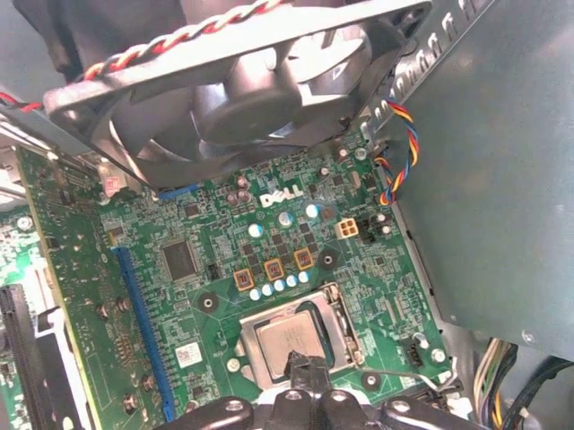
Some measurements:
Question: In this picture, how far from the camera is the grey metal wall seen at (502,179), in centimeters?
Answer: 13.8 cm

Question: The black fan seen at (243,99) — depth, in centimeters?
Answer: 10.6 cm

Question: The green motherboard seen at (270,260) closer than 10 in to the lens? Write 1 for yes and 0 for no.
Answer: 1

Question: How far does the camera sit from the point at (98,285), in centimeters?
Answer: 16.4 cm

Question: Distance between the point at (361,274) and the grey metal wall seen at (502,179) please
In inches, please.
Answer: 4.0 in

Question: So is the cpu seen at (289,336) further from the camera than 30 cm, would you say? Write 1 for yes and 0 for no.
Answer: 0

